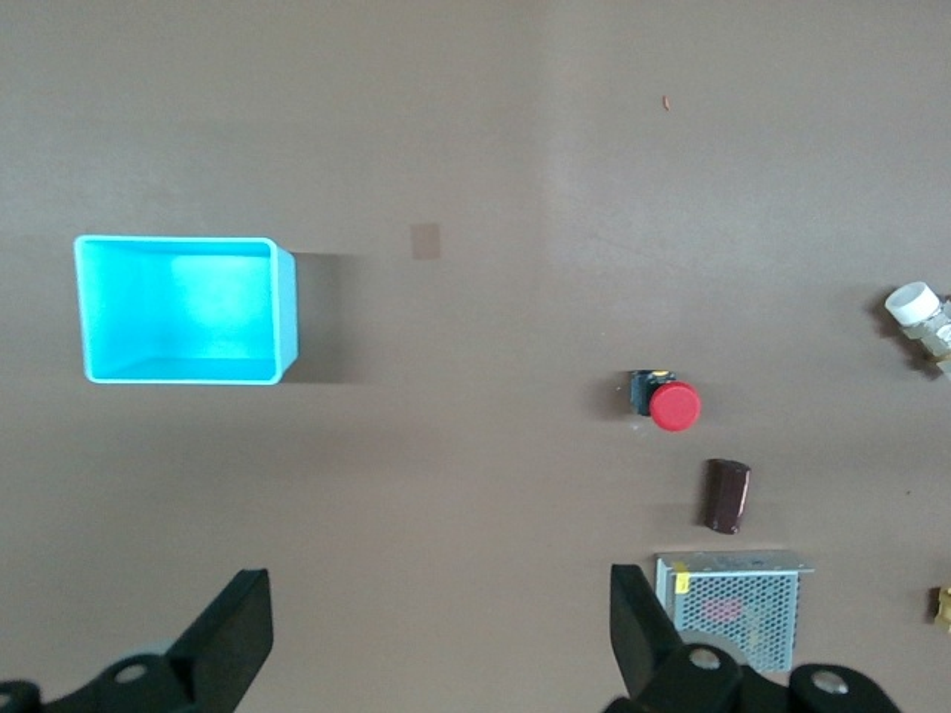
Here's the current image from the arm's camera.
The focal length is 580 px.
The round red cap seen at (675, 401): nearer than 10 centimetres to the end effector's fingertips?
nope
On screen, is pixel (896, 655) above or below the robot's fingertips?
below
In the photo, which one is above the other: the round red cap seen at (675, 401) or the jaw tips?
the round red cap seen at (675, 401)
